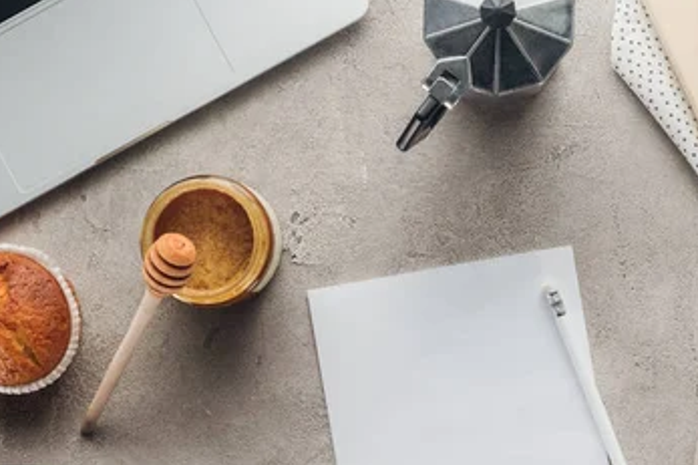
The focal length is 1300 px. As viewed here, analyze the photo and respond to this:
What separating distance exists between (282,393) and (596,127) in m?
0.31

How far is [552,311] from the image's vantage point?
37.4 inches

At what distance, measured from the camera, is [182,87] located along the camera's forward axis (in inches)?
37.3

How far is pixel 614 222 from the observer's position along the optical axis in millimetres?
960

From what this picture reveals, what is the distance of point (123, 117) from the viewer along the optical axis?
0.95 m

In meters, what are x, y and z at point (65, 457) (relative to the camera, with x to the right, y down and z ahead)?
(-0.21, 0.17, 0.98)

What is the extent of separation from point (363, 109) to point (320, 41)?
0.06 meters

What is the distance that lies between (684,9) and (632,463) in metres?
0.33

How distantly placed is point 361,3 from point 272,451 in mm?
334

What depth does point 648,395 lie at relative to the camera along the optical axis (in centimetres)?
95

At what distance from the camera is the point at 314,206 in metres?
0.97

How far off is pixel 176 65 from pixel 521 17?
0.25 m

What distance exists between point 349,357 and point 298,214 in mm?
112

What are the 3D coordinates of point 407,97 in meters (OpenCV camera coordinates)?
(0.04, -0.10, 0.97)

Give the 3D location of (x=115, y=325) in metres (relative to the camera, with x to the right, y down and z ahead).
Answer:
(-0.17, 0.07, 0.99)

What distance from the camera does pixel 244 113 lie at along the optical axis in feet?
3.19

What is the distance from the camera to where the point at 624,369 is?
0.95 meters

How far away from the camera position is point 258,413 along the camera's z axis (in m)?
0.97
